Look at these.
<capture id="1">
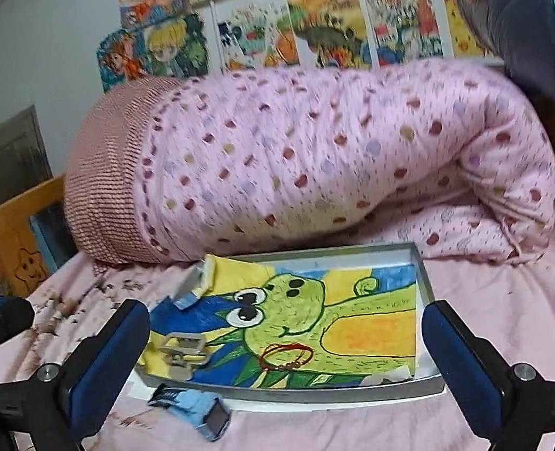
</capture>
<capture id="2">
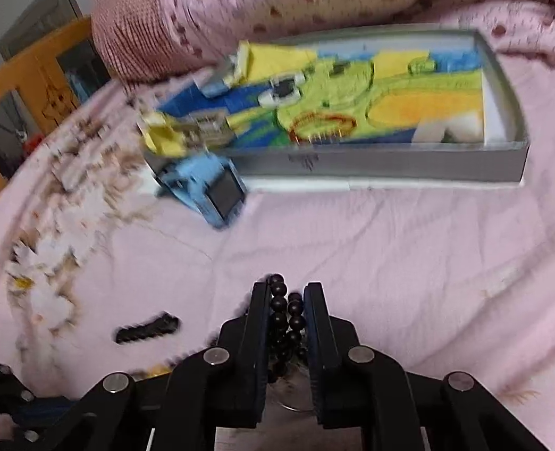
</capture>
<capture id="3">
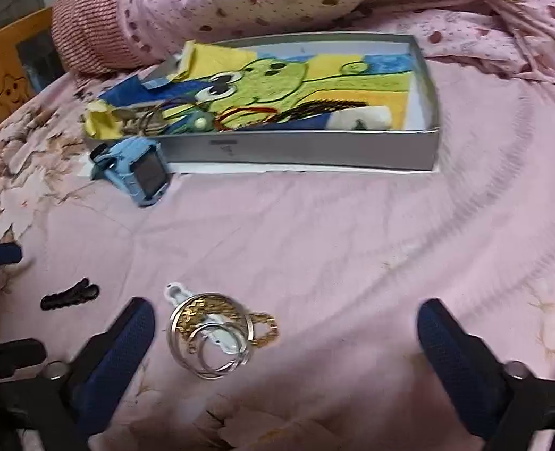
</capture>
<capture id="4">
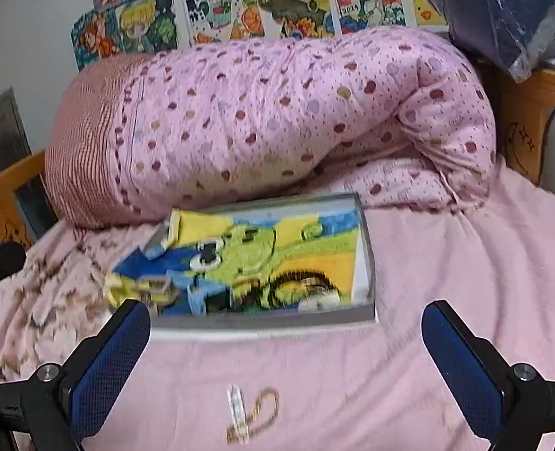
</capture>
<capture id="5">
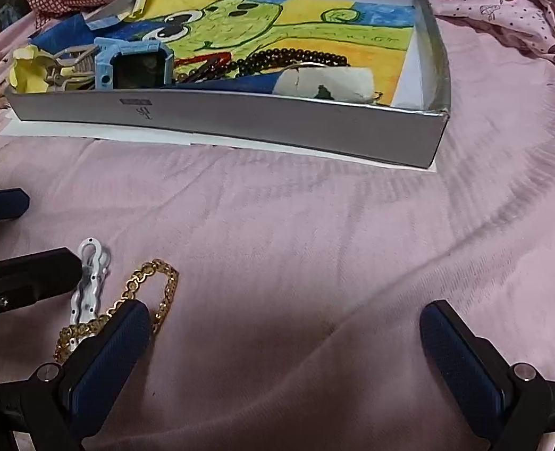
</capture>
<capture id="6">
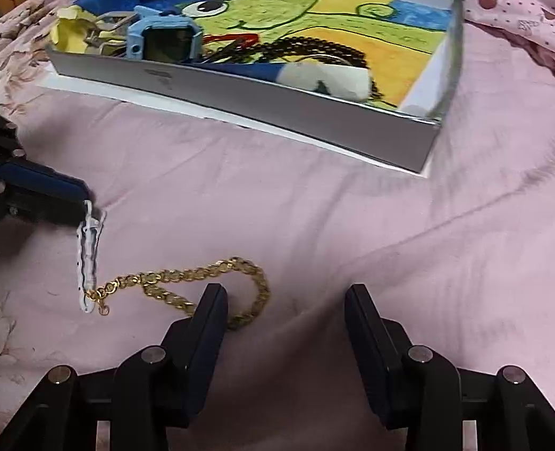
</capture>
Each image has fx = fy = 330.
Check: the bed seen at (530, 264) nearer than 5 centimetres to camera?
no

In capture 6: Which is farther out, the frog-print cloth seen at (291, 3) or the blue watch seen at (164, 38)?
frog-print cloth

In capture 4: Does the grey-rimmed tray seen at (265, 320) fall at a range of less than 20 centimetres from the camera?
no

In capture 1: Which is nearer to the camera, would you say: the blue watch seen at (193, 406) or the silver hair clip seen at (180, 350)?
blue watch

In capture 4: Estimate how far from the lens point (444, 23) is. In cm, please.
97

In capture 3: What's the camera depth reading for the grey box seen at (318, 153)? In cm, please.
24

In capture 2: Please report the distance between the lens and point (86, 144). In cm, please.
47

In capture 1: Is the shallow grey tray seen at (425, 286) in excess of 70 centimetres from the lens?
no

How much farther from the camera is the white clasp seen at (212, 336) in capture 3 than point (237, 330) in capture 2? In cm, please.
7

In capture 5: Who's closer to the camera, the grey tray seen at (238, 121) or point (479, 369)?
point (479, 369)

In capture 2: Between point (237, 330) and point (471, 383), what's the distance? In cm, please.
7

